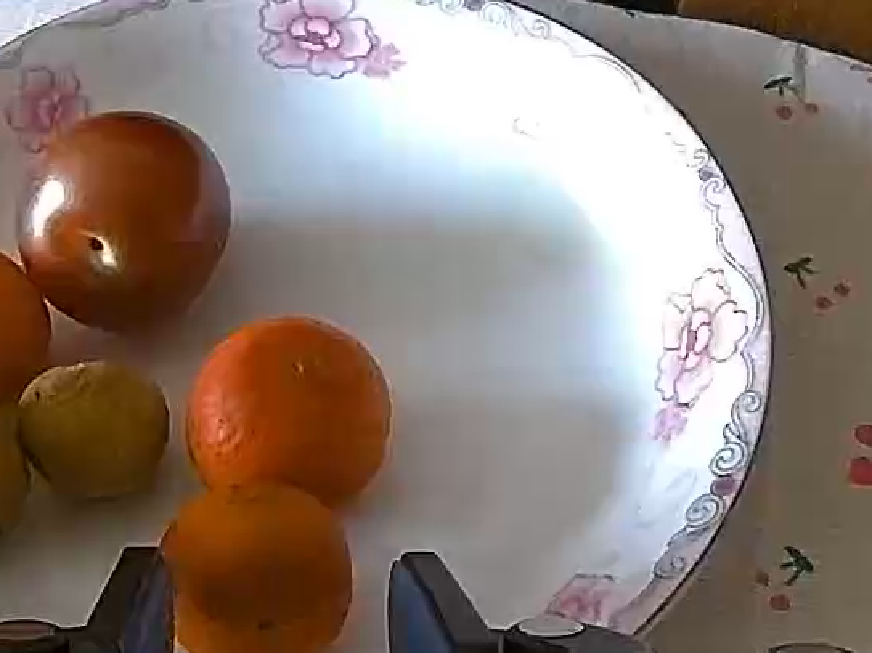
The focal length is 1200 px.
Would you mind estimating how wide the large dark tomato at <122, 206> is, in centimetres?
Answer: 4
What's the distance to the white flowered plate at <461, 183> from the camera position, in centimetres?
Answer: 25
Report the point-to-point distance between the large dark tomato at <122, 206> and the white flowered plate at <461, 183>. [centimetres]
Answer: 7
